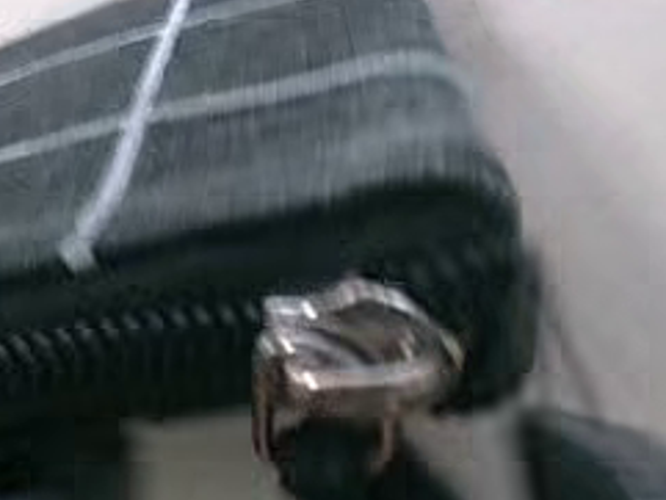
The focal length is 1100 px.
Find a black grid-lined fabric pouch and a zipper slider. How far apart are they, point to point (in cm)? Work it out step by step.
Black grid-lined fabric pouch: pixel (45, 238), depth ~ 8.6 cm
Zipper slider: pixel (352, 349), depth ~ 7.6 cm
Difference across the image ~ 2.4 cm
Depth difference = 8.6 - 7.6 = 1.0 cm
Distance = sqrt(difference across the image**2 + depth difference**2) = sqrt(2.4**2 + 1.0**2) = 2.6 cm
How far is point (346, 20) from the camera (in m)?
0.11
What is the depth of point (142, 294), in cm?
8.0
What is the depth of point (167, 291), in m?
0.08
